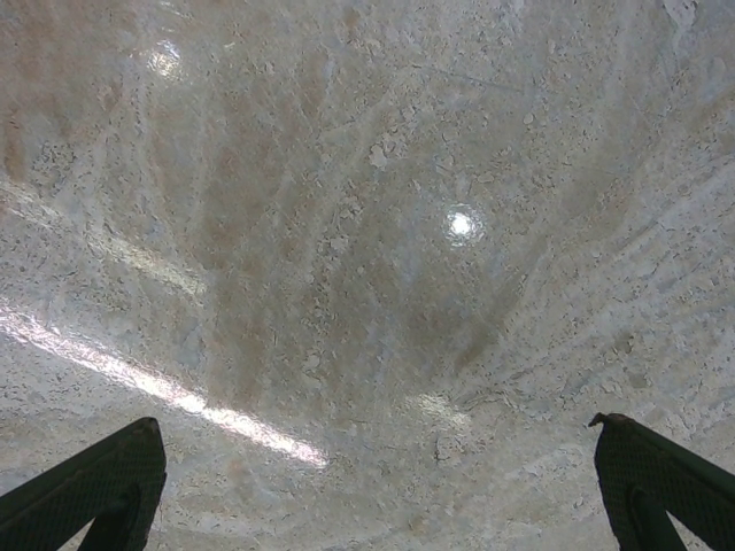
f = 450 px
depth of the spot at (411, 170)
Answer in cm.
12.1
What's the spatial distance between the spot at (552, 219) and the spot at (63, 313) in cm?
13.6
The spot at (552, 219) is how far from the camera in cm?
12.6
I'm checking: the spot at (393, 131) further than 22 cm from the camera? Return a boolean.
false
